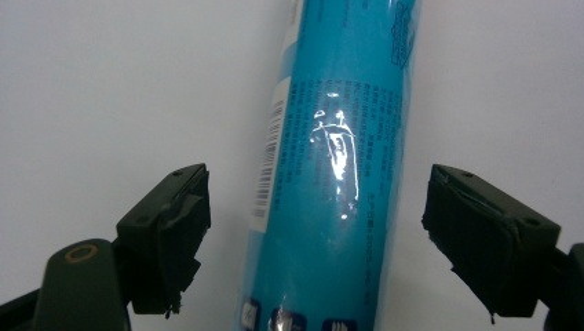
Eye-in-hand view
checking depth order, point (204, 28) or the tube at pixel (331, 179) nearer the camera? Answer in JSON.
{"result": "tube at pixel (331, 179)"}
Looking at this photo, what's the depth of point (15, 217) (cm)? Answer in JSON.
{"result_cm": 16.7}
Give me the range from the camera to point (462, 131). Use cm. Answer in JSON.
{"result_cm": 15.9}
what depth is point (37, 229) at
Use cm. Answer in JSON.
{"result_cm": 16.5}
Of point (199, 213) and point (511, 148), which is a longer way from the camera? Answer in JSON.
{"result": "point (511, 148)"}
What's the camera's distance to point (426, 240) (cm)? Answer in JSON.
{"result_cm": 15.5}
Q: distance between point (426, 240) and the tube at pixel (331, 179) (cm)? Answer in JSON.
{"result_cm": 8.5}
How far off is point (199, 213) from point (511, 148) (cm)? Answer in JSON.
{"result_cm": 16.0}
